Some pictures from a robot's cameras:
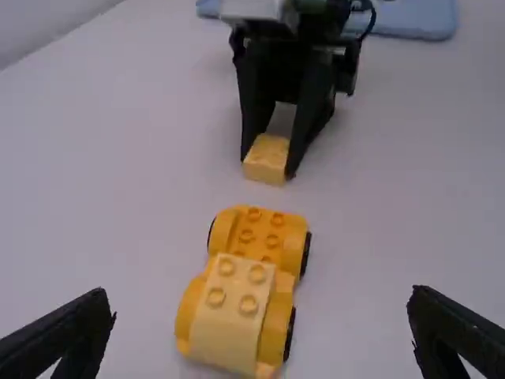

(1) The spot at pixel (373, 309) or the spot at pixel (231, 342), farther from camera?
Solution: In this photo, of the spot at pixel (373, 309) and the spot at pixel (231, 342), the more distant one is the spot at pixel (373, 309).
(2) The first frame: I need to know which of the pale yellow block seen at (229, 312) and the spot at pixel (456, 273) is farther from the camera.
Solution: Of the pale yellow block seen at (229, 312) and the spot at pixel (456, 273), the one farther from the camera is the spot at pixel (456, 273).
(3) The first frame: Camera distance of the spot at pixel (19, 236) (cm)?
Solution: The estimated depth of the spot at pixel (19, 236) from the camera is 22.3 cm.
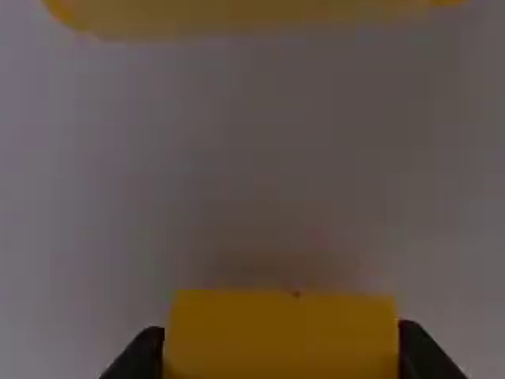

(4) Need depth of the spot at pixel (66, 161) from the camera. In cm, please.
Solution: Looking through the camera, the spot at pixel (66, 161) is about 10.1 cm away.
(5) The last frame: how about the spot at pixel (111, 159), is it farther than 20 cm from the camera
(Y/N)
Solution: N
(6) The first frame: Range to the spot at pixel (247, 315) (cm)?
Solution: The depth at the spot at pixel (247, 315) is 14.3 cm.
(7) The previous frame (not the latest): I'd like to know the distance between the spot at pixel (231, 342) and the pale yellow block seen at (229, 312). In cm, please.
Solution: The 3D distance between the spot at pixel (231, 342) and the pale yellow block seen at (229, 312) comes to 1.3 cm.
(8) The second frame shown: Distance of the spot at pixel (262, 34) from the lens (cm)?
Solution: The distance between the lens and the spot at pixel (262, 34) is 8.7 cm.
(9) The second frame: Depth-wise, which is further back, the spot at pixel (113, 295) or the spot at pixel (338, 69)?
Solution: Looking at the spot at pixel (113, 295) and the spot at pixel (338, 69), the one further back is the spot at pixel (113, 295).
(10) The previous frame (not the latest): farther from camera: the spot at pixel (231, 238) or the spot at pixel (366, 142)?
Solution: In terms of distance to the camera, between the spot at pixel (231, 238) and the spot at pixel (366, 142) the larger belongs to the spot at pixel (366, 142).
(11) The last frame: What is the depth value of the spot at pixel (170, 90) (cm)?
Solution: The range from the camera to the spot at pixel (170, 90) is 9.3 cm.
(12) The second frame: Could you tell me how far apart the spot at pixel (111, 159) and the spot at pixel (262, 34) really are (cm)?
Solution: The distance of the spot at pixel (111, 159) from the spot at pixel (262, 34) is about 3.2 cm.
